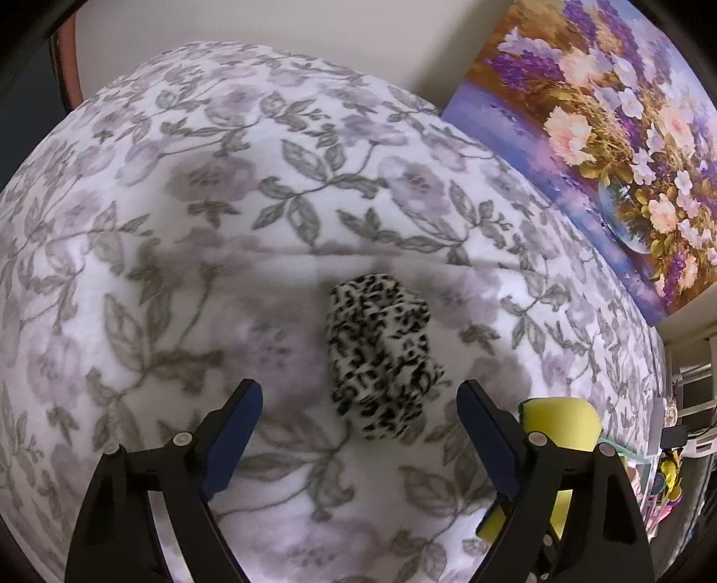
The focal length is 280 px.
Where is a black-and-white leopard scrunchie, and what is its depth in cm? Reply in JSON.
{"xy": [384, 369], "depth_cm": 11.9}
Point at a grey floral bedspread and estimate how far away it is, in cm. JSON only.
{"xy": [183, 227], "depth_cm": 14.8}
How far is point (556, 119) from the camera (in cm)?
20.5
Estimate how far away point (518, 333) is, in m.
0.193
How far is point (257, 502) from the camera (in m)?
0.112
